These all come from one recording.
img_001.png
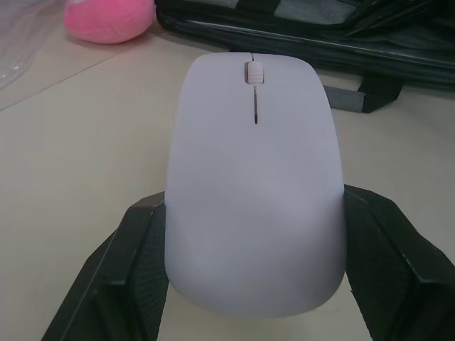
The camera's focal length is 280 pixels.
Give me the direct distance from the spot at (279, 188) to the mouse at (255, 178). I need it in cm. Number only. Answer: 0.8
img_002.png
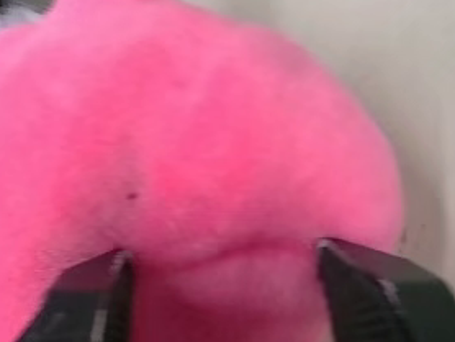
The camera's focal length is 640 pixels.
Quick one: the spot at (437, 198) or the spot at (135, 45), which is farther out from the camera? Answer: spot at (437, 198)
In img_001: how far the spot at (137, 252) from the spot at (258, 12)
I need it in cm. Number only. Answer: 27.7
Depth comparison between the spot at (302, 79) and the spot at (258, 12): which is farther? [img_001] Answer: spot at (258, 12)
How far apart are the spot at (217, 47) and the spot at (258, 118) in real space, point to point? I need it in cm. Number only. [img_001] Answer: 23.7
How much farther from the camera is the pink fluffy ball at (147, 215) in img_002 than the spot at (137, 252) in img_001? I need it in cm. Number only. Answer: 3.0
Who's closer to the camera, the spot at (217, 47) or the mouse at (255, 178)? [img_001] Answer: mouse at (255, 178)
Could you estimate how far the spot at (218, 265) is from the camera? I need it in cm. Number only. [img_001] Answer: 7.8
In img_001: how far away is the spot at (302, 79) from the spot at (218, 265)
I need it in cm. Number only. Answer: 7.6
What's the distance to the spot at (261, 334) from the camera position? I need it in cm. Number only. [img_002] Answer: 10.6
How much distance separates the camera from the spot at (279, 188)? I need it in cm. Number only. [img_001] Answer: 8.2
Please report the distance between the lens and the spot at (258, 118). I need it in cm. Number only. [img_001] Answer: 9.4
